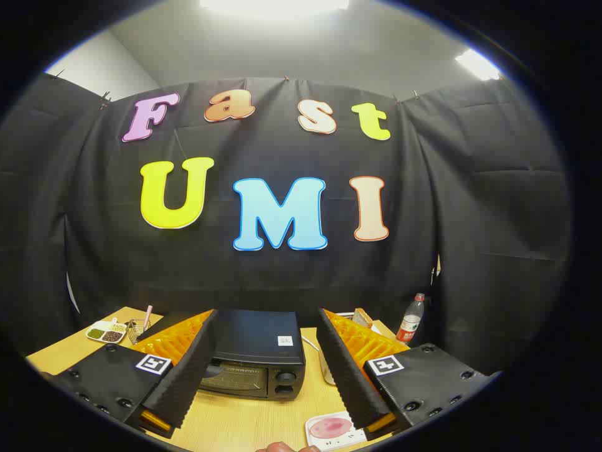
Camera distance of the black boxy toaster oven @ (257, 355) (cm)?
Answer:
27.8
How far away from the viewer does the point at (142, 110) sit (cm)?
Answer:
59.8
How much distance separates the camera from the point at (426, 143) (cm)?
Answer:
79.1
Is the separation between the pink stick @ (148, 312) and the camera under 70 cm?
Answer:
yes
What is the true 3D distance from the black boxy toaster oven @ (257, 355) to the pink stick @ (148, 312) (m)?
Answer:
0.415
